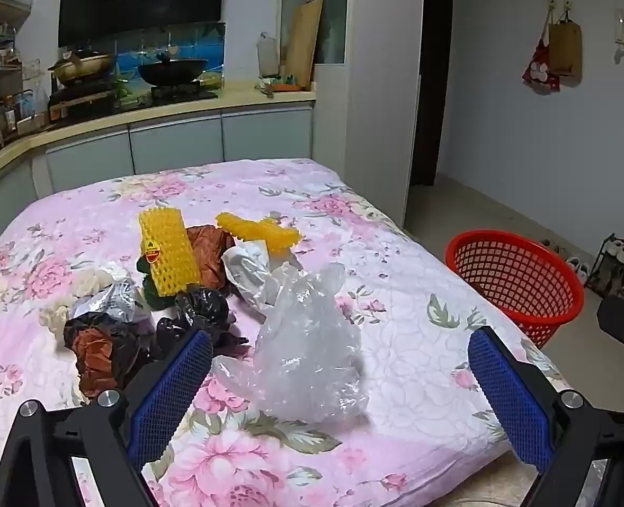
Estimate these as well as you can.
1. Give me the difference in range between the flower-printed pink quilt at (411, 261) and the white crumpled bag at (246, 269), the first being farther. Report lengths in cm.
Roughly 8.9 centimeters.
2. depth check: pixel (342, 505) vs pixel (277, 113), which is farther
Pixel (277, 113).
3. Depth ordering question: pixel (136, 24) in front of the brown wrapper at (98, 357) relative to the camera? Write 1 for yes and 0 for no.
0
